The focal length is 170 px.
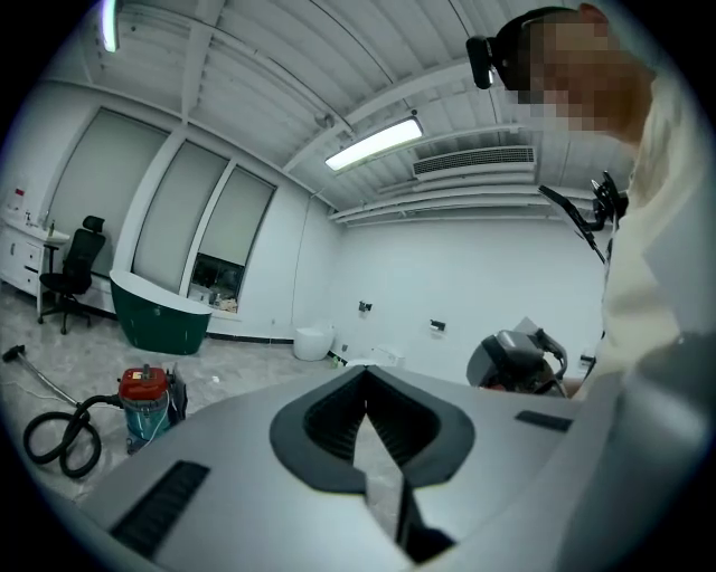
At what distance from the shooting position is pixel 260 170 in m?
2.114

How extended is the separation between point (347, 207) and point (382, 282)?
5.847 ft

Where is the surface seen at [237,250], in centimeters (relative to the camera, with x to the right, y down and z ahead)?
(-188.7, -52.8, 222.7)

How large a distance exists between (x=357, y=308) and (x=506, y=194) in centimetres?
252.2

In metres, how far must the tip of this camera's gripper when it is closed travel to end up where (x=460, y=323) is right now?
2.040

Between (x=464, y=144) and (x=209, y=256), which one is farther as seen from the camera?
(x=209, y=256)

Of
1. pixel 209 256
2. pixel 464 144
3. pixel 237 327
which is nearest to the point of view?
pixel 464 144

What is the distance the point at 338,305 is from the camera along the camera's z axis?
2967 millimetres

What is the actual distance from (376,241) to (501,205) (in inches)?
74.69

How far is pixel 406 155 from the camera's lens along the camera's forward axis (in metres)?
1.714

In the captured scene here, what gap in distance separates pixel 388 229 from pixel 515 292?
2.019m

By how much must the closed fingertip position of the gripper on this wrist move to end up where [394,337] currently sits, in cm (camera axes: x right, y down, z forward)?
(43.3, 66.1, 210.6)

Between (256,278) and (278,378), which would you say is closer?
(278,378)

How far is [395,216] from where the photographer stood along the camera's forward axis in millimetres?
2655

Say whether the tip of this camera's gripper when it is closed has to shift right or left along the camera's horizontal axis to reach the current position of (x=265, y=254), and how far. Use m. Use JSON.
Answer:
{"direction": "left", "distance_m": 1.503}

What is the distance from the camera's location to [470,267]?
1835mm

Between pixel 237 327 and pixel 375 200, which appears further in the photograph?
pixel 375 200

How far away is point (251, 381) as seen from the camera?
1429 mm

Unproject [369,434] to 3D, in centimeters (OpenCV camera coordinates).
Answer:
(7.1, 131.4, 121.1)

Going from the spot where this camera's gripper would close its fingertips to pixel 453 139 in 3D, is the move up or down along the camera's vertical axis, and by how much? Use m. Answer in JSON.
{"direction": "up", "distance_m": 1.562}

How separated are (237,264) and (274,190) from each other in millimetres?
1363

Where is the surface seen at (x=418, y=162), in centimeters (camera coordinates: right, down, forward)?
(64.6, -139.1, 161.8)

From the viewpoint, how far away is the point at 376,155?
1678 mm

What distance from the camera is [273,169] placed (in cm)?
225.7

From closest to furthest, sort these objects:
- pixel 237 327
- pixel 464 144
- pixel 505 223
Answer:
1. pixel 464 144
2. pixel 505 223
3. pixel 237 327

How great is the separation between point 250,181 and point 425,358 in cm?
359.1

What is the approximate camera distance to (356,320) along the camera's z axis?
8.725ft
